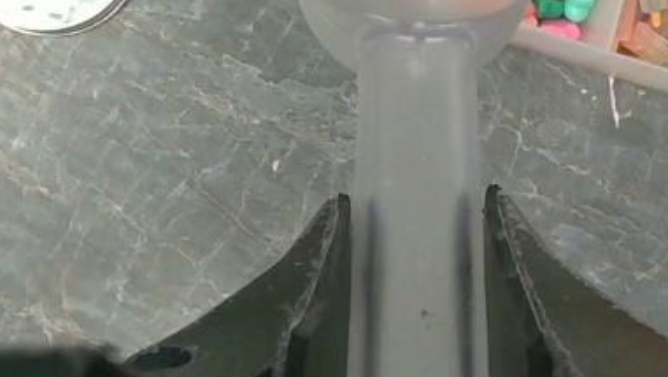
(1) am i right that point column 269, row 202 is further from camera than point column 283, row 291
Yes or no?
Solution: yes
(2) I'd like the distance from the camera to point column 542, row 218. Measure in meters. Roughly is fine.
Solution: 0.40 m
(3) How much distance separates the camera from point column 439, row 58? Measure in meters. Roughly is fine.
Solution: 0.15 m
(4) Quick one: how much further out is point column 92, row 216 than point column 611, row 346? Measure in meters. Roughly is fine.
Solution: 0.31 m
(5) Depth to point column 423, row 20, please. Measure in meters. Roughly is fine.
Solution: 0.16 m
